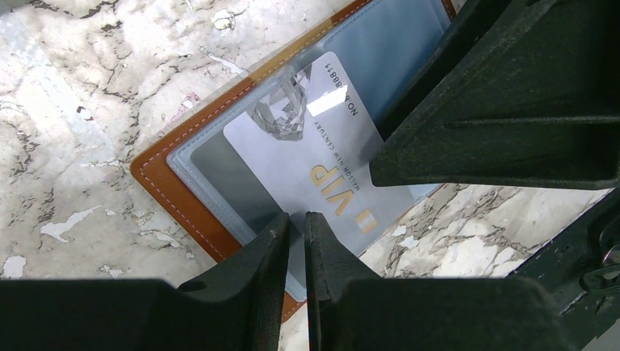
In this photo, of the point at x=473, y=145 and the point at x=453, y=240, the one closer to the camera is the point at x=473, y=145.
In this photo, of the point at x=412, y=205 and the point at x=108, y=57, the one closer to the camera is the point at x=108, y=57.
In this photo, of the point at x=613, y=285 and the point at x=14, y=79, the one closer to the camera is the point at x=14, y=79.
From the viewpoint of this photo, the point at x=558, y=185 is 0.116 metres away.
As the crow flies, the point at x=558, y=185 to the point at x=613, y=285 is 0.239 metres.
